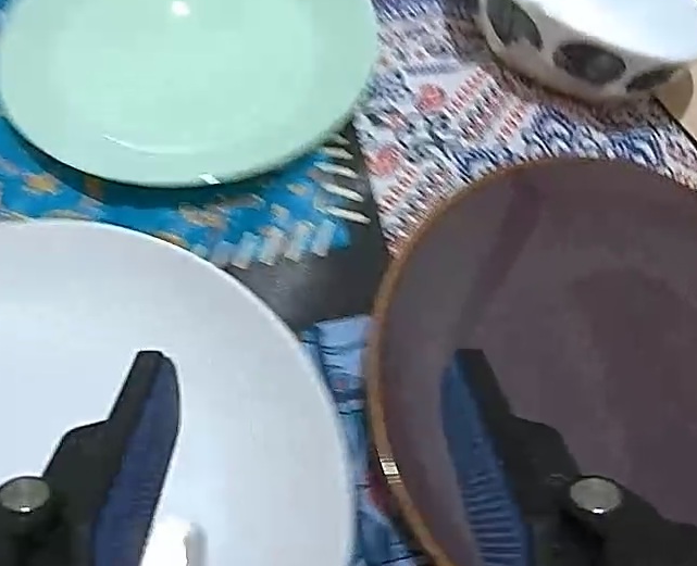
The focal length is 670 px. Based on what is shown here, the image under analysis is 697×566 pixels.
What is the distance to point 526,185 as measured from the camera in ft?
0.80

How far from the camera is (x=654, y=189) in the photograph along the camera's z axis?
0.821 ft

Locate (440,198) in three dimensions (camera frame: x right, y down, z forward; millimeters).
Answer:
(35, -32, 251)

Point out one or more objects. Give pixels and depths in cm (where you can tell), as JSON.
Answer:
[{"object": "white patterned bowl", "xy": [585, 19]}, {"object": "dark purple plate", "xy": [618, 378], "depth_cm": 22.2}, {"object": "white plate", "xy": [9, 422], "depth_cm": 19.5}, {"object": "mint green plate", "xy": [183, 51], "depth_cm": 29.0}]

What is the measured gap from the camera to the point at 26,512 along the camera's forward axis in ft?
0.23

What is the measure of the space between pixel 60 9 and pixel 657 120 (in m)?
0.30

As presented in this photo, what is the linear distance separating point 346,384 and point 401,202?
0.07 meters

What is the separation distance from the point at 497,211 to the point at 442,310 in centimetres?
4.7

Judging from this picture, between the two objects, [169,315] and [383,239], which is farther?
[383,239]

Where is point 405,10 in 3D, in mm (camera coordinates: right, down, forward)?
(29, -132, 306)

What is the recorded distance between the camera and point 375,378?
19.9 centimetres

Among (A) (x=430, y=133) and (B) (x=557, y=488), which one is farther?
(A) (x=430, y=133)

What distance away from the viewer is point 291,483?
0.20 m

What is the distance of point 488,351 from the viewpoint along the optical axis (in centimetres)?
21.8

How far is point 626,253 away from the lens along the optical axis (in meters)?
0.24

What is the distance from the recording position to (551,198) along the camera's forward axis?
0.24 m

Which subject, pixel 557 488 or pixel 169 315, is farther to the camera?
pixel 169 315

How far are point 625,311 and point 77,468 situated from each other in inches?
8.13
